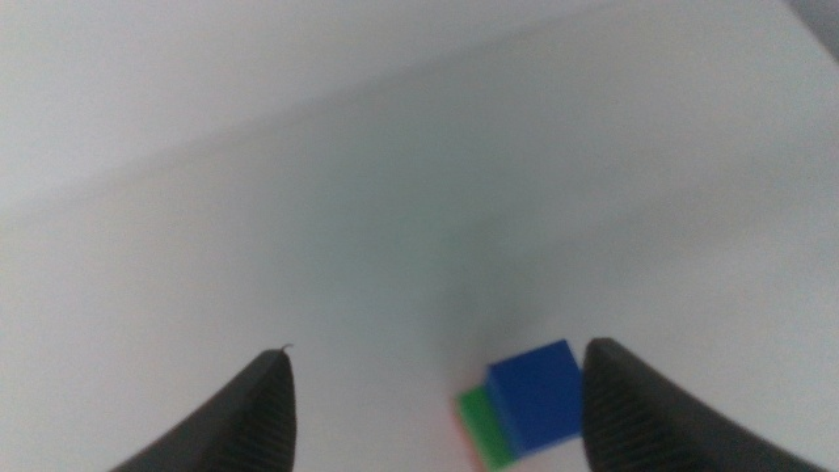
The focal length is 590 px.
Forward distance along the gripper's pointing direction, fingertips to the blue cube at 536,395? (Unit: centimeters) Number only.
17.5
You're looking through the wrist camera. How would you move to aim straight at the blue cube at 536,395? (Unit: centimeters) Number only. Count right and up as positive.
+6.1, -13.5
